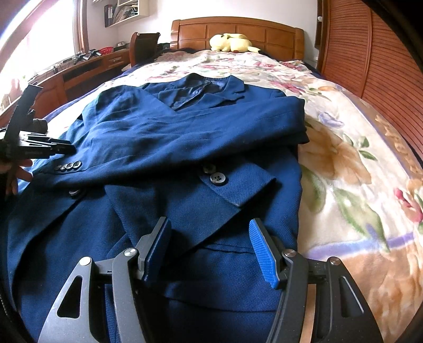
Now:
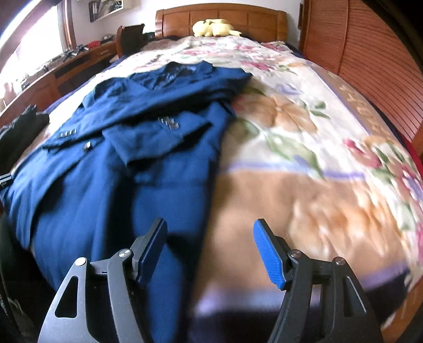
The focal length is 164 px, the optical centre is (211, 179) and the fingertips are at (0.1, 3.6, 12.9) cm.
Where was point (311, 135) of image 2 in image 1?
[369, 187]
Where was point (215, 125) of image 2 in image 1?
[285, 186]
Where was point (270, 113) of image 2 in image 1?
[327, 157]
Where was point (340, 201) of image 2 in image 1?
[399, 275]
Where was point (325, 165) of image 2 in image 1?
[388, 231]
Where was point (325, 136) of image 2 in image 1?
[379, 187]
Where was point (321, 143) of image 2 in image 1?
[378, 199]
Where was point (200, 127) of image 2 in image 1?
[262, 188]
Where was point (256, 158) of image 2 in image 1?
[335, 236]
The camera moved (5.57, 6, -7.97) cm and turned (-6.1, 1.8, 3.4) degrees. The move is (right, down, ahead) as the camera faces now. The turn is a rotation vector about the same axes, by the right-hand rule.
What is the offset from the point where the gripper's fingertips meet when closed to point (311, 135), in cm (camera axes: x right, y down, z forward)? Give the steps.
Same point in image 1: (369, 187)
Lens distortion: too large to triangulate
Depth ≈ 23.9 cm
Right of the camera ≈ 17.4 cm
Down from the camera ≈ -7.6 cm
Offset = (right, down, depth) - fingertips = (17.4, -7.6, 23.9) - (0.1, 3.6, 12.9) = (17.3, -11.2, 11.0) cm
If I closed now, would that point be between the fingertips? no
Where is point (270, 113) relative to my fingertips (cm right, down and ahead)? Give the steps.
Same point in image 1: (327, 157)
Lens distortion: too large to triangulate
Depth ≈ 28.0 cm
Right of the camera ≈ 11.4 cm
Down from the camera ≈ -12.5 cm
Offset = (right, down, depth) - fingertips = (11.4, -12.5, 28.0) - (0.1, 3.6, 12.9) = (11.3, -16.1, 15.1) cm
If I closed now, would that point be between the fingertips? no
